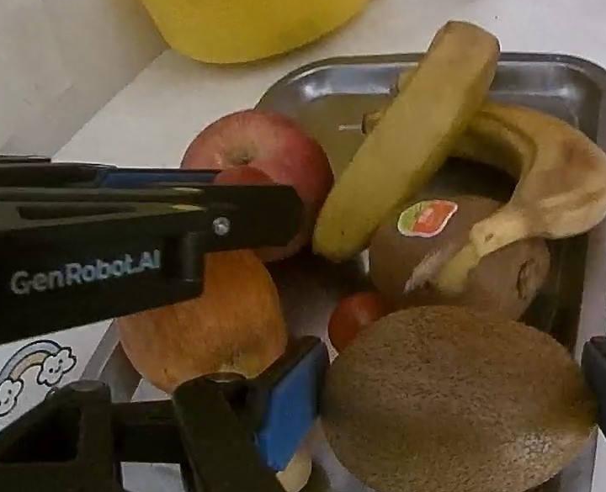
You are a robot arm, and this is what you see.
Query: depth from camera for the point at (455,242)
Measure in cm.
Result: 19.0
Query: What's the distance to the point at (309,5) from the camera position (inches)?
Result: 15.2
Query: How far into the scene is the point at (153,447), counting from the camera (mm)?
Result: 93
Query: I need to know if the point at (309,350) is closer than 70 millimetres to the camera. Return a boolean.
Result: false
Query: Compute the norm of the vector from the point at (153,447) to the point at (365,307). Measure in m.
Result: 0.152
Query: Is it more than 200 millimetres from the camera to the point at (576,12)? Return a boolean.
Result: true
